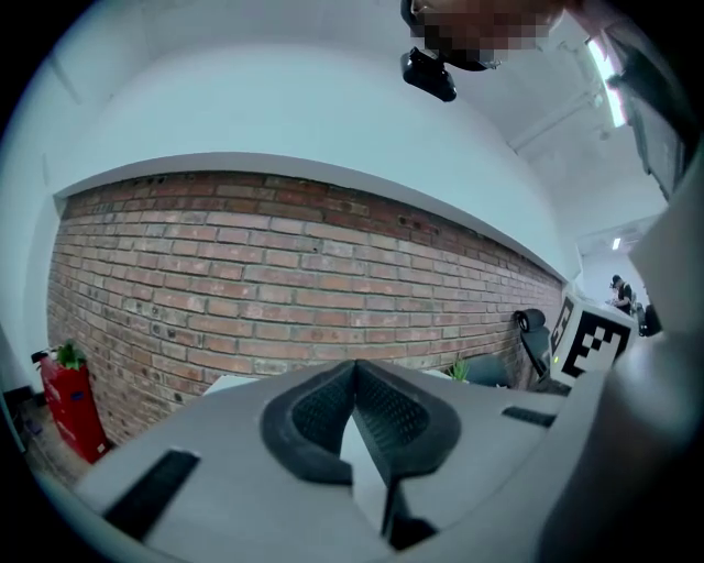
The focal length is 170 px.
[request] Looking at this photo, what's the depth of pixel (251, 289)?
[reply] 18.4in.
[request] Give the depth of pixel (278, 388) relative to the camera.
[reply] 2.7in.
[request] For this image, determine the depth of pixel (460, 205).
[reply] 23.2in.
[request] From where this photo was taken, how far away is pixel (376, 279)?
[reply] 23.2in.
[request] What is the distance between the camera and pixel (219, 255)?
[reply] 17.6in.
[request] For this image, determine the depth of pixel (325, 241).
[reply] 21.7in.
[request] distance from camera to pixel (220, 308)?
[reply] 17.0in.
